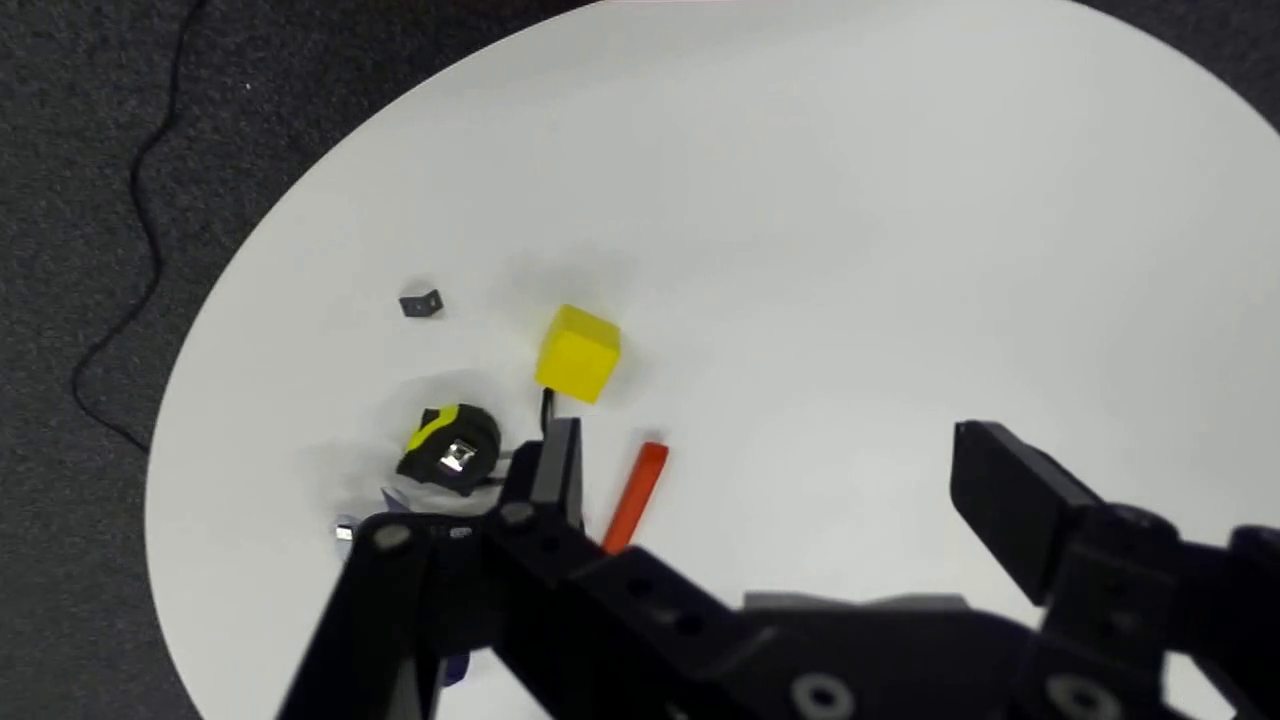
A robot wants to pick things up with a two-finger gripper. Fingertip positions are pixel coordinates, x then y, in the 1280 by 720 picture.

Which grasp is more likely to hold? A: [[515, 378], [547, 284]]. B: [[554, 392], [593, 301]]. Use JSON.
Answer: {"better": "B", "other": "slips"}

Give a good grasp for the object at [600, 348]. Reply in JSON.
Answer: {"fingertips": [[535, 332], [619, 366]]}

